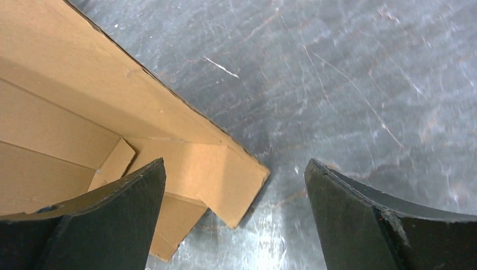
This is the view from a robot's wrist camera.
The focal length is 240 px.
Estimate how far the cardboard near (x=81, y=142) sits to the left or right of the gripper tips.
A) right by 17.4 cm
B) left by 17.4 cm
B) left by 17.4 cm
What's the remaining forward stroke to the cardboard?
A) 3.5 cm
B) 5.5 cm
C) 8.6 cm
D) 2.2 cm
C) 8.6 cm
